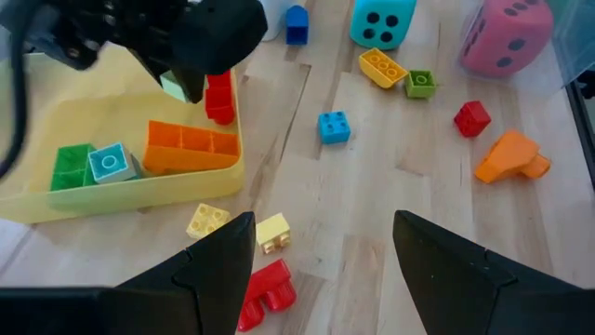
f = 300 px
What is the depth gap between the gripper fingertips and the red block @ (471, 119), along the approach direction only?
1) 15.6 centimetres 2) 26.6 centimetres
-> 2
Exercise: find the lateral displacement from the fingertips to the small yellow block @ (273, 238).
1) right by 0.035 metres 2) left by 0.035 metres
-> 2
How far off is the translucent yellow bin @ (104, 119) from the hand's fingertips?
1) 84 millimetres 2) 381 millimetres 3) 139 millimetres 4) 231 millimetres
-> 2
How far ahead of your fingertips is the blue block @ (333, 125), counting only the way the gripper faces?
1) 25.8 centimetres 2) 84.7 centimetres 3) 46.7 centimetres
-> 1
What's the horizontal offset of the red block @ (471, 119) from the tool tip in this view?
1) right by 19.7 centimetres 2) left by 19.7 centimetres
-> 1
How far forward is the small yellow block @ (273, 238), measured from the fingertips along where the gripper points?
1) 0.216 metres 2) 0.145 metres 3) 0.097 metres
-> 2
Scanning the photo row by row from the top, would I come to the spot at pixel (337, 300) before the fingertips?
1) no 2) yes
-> 1
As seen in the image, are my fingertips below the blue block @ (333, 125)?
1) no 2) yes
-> 2
